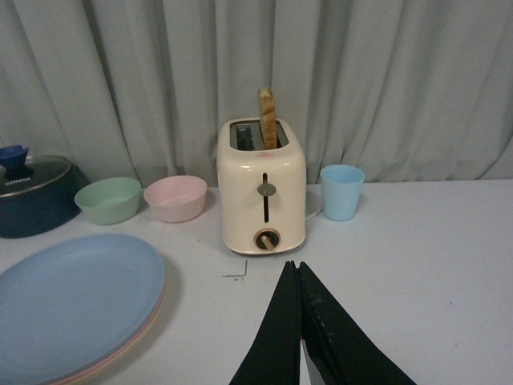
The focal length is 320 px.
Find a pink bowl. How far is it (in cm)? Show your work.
Location: (171, 208)
Edge pixels: (145, 199), (204, 199)
Span in the image = 204 - 145 = 59 px
Real span ≈ 11.2 cm
Depth = focal length * real span / span in the image = 320 * 11.2 / 59 = 60.7 cm
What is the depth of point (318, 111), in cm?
61.3
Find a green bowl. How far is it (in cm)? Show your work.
Location: (107, 206)
Edge pixels: (74, 200), (139, 200)
Span in the image = 139 - 74 = 65 px
Real span ≈ 11.8 cm
Depth = focal length * real span / span in the image = 320 * 11.8 / 65 = 58.1 cm
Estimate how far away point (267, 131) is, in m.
0.483
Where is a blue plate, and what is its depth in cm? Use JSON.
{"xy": [75, 300], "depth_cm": 43.5}
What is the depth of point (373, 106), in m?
0.599
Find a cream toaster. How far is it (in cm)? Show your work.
Location: (262, 182)
Edge pixels: (219, 188), (305, 183)
Span in the image = sqrt((305 - 219)^2 + (188 - 183)^2) = 86 px
Real span ≈ 12.6 cm
Depth = focal length * real span / span in the image = 320 * 12.6 / 86 = 46.9 cm
